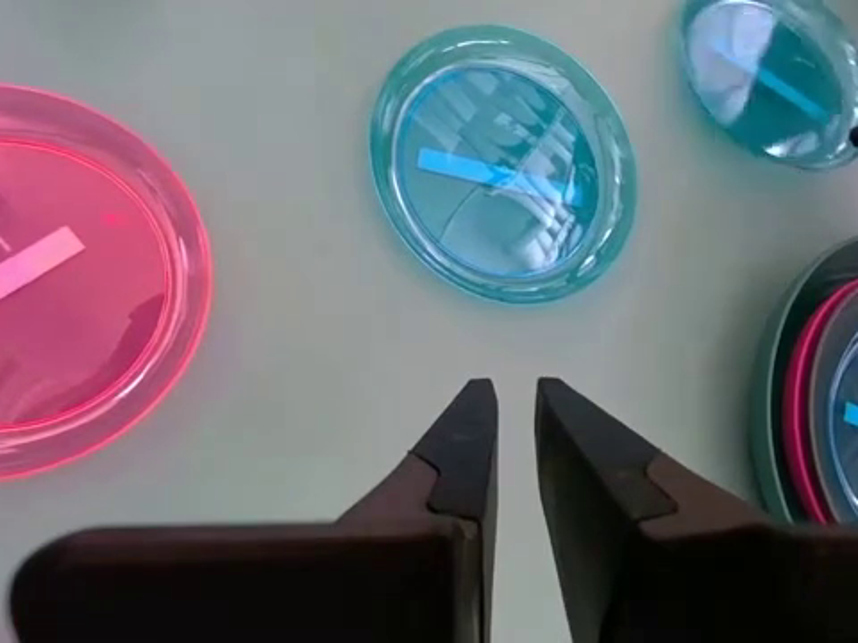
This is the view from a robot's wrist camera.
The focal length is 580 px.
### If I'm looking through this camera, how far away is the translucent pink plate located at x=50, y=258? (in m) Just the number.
0.254

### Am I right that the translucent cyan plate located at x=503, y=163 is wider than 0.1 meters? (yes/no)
Yes.

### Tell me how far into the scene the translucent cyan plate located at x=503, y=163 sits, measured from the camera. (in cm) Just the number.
33.6

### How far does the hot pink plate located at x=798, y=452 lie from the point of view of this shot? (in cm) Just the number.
32.9

